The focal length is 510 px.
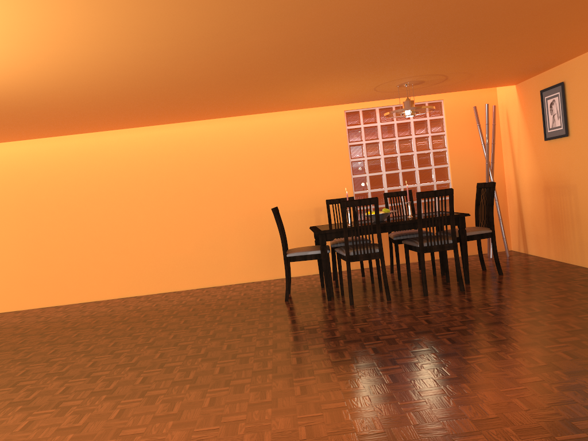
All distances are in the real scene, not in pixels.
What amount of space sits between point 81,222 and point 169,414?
146 inches

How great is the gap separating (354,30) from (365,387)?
5.89 ft

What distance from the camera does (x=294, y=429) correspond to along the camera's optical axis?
6.43 feet

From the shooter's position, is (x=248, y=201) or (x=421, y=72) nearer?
(x=421, y=72)

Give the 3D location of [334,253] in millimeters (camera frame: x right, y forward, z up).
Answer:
(367, 4617, -299)

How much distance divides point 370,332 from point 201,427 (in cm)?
136

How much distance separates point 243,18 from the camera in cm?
231

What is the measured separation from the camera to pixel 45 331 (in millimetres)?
4256

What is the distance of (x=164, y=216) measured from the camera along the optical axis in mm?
5436

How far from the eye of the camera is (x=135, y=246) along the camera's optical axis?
5.44m

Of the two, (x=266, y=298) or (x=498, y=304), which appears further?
(x=266, y=298)

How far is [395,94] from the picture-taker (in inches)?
189

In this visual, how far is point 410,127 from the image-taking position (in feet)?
18.1

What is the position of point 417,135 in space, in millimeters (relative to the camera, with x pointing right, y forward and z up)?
(1341, 5520, 918)

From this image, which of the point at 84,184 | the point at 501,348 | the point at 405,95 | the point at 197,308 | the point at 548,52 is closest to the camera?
the point at 501,348

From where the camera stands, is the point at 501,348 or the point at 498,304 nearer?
the point at 501,348

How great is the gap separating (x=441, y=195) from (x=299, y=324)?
4.75 feet

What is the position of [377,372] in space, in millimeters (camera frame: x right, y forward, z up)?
(402, 2450, -731)

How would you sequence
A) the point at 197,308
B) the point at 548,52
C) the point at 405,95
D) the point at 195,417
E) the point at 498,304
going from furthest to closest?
the point at 405,95, the point at 197,308, the point at 548,52, the point at 498,304, the point at 195,417

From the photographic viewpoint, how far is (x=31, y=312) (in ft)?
17.1

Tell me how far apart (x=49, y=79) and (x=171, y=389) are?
1.88 meters

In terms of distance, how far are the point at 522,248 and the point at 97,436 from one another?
15.1ft

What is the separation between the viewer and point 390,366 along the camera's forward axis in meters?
2.51
